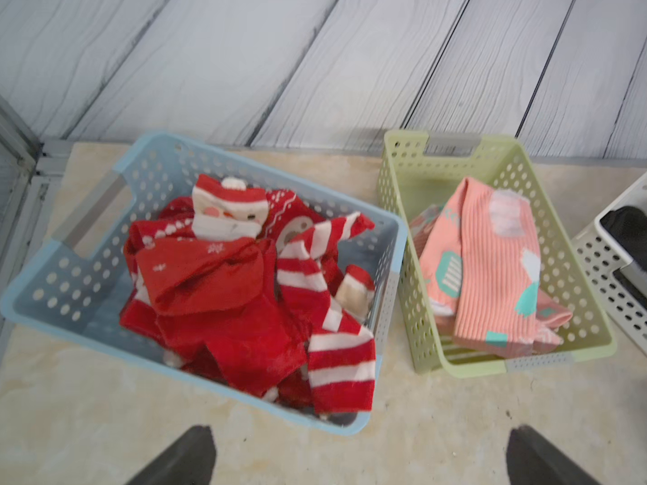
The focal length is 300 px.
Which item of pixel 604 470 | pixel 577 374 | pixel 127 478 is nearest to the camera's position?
pixel 127 478

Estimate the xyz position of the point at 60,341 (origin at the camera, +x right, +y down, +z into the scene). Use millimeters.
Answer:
(-253, 91, 316)

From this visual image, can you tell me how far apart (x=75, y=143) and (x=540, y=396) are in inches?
25.60

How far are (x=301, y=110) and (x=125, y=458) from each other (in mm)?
418

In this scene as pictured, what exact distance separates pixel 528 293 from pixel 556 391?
0.454 ft

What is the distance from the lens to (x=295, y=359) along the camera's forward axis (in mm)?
281

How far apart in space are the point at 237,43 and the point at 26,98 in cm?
26.2

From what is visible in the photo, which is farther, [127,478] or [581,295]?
[581,295]

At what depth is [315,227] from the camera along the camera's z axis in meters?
0.262

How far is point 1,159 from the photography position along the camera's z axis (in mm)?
420

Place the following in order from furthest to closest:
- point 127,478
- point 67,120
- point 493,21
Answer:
point 67,120
point 493,21
point 127,478

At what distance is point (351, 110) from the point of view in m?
0.454

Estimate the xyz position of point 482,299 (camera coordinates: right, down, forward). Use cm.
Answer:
(17.2, 5.8, 30.9)

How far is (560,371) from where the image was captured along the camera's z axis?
1.139 feet

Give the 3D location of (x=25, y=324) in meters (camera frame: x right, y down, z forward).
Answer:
(-0.219, 0.058, 0.245)

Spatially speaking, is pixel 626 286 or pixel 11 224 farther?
pixel 11 224

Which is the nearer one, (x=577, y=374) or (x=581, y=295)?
(x=581, y=295)

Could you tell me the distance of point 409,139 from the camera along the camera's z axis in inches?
15.78

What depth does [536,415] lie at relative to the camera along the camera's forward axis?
1.047 ft

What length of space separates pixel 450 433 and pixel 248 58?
0.463 metres

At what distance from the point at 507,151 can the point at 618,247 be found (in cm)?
18.2

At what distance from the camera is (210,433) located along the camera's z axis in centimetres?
9.1

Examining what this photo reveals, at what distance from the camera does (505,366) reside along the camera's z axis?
0.865ft
